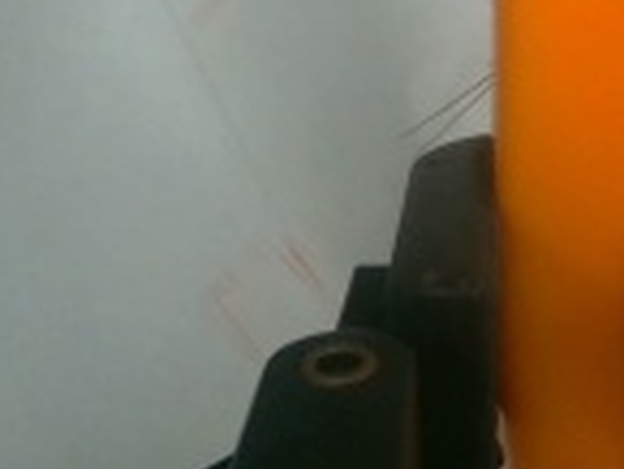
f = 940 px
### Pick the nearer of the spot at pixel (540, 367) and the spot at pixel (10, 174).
The spot at pixel (540, 367) is closer to the camera.

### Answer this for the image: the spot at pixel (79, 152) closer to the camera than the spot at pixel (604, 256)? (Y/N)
N.

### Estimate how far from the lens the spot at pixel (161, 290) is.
I'd say 9.9 inches.

